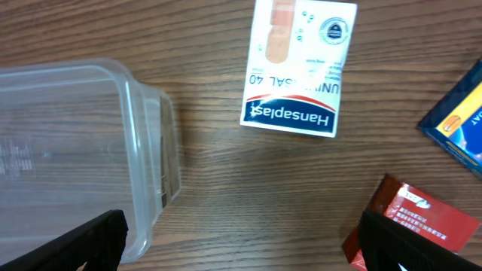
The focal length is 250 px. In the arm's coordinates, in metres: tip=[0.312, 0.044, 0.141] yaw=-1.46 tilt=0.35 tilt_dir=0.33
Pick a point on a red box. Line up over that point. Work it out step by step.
Red box: pixel (434, 219)
Going straight down, the gripper lands at: (251, 155)
Gap right in the picture ≈ 0.155 m
Gap up in the picture ≈ -0.046 m
Picture right, in the arm's axes = (cos(yaw), sin(yaw)) = (cos(-1.46), sin(-1.46)) = (0.111, -0.994)
Picture up, in the arm's axes = (-sin(yaw), cos(yaw)) = (0.994, 0.111)
Move = gap right × picture right + gap up × picture up = 0.155 × (0.111, -0.994) + (-0.046) × (0.994, 0.111) = (-0.029, -0.159) m
Goal = tip + move = (0.312, 0.044) + (-0.029, -0.159) = (0.283, -0.115) m
Length of the move = √((-0.029)² + (-0.159)²) = 0.162 m
Lined up before moving (within 0.02 m)? 0.162 ≥ 0.02, so no
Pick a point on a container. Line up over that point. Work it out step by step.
Container: pixel (89, 158)
Going straight down, the gripper lands at: (251, 155)
Gap right in the picture ≈ -0.177 m
Gap up in the picture ≈ -0.007 m
Picture right, in the arm's axes = (cos(yaw), sin(yaw)) = (cos(-1.46), sin(-1.46)) = (0.111, -0.994)
Picture up, in the arm's axes = (-sin(yaw), cos(yaw)) = (0.994, 0.111)
Move = gap right × picture right + gap up × picture up = -0.177 × (0.111, -0.994) + (-0.007) × (0.994, 0.111) = (-0.027, 0.175) m
Goal = tip + move = (0.312, 0.044) + (-0.027, 0.175) = (0.285, 0.219) m
Length of the move = √((-0.027)² + 0.175²) = 0.177 m
Lined up before moving (within 0.02 m)? 0.177 ≥ 0.02, so no
